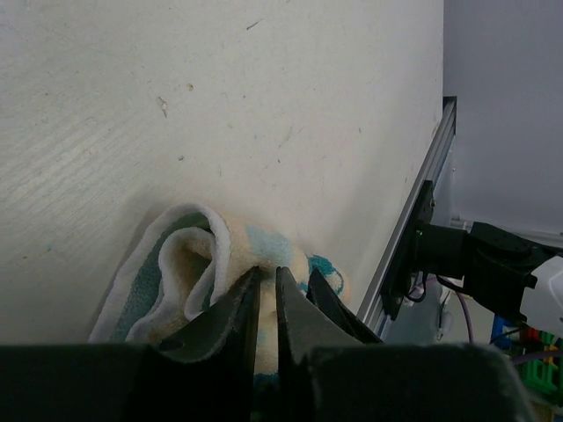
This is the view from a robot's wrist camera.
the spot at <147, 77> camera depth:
11.5 cm
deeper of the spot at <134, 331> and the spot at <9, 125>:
the spot at <134, 331>
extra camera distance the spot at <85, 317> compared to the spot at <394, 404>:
8.0 cm
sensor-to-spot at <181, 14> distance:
12.2 cm
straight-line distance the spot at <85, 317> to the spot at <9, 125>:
6.1 cm
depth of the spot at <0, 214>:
8.7 cm
